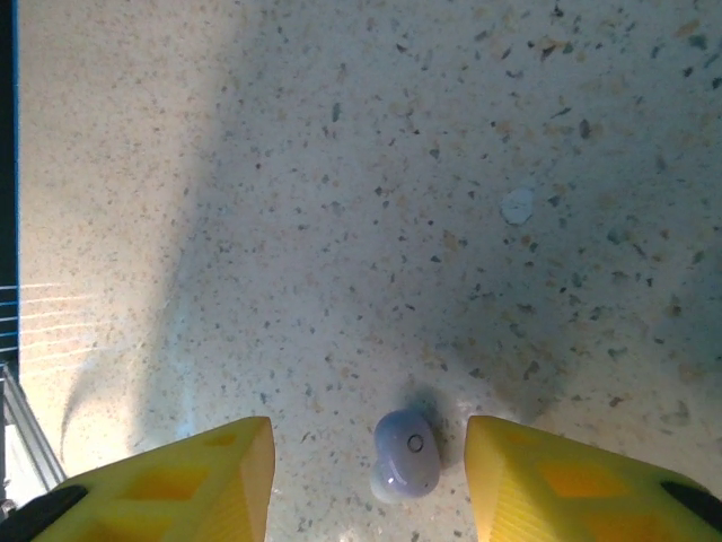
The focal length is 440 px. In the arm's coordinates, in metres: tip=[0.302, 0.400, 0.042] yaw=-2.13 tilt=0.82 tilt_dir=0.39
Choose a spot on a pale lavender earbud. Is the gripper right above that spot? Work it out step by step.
Pale lavender earbud: at (407, 469)
Spot straight below the gripper: (441, 406)
Offset right in the image ≈ -0.004 m
Offset up in the image ≈ -0.014 m
Image right, in the arm's axes = (cos(yaw), sin(yaw)) = (cos(-2.13), sin(-2.13)) = (-0.531, -0.848)
Image up, in the arm's axes = (-sin(yaw), cos(yaw)) = (0.848, -0.531)
Move = offset right · image right + offset up · image up = -0.004 · (-0.531, -0.848) + (-0.014) · (0.848, -0.531) = (-0.010, 0.011) m
Target = tip + move = (0.302, 0.400) + (-0.010, 0.011) = (0.292, 0.411) m
Length of the move = √((-0.010)² + 0.011²) = 0.015 m
Lined up (within 0.02 m)? 0.015 < 0.02, so yes
